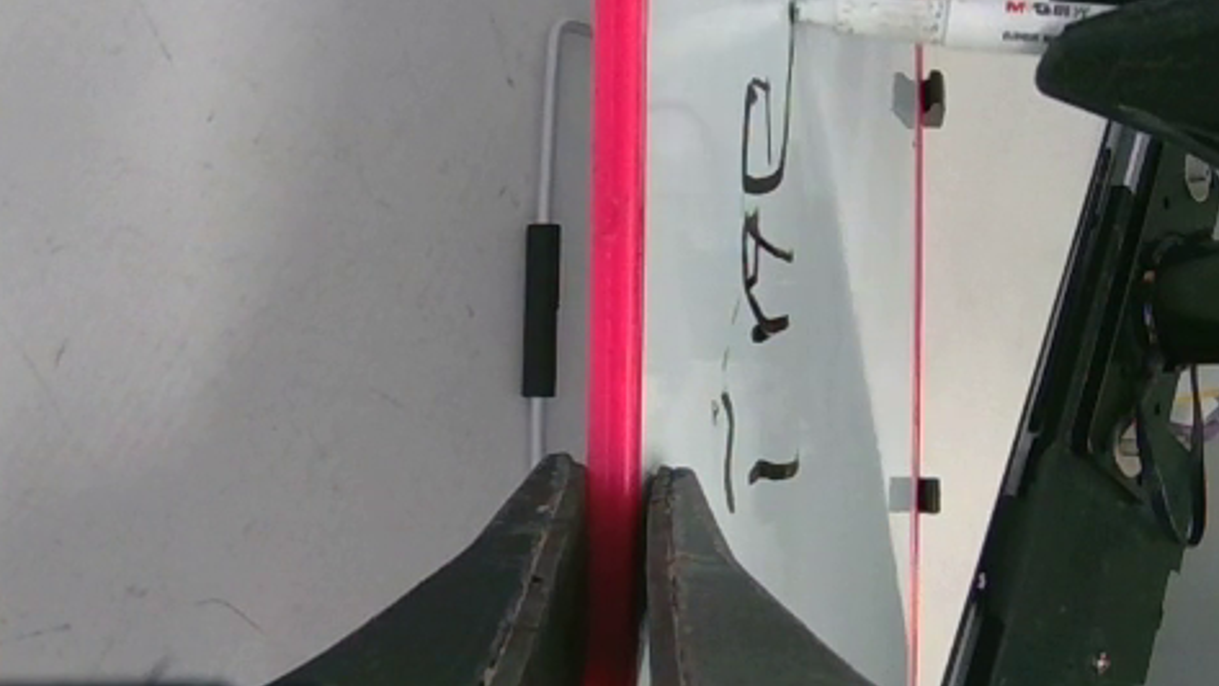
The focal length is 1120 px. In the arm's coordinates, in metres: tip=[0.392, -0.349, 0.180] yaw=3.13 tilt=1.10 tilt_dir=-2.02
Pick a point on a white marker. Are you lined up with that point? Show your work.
White marker: at (1006, 24)
Spot straight below the gripper: (209, 450)
Gap right in the image ≈ 0.084 m
Gap up in the image ≈ 0.082 m
Image right, in the arm's axes = (cos(yaw), sin(yaw)) = (cos(3.13), sin(3.13)) = (-1.000, 0.012)
Image up, in the arm's axes = (-sin(yaw), cos(yaw)) = (-0.012, -1.000)
Move = gap right × image right + gap up × image up = 0.084 × (-1.000, 0.012) + 0.082 × (-0.012, -1.000) = (-0.085, -0.081) m
Target = tip + move = (0.392, -0.349) + (-0.085, -0.081) = (0.307, -0.430) m
Distance to move = √((-0.085)² + (-0.081)²) = 0.117 m
Lined up (within 0.02 m)? 0.117 ≥ 0.02, so no
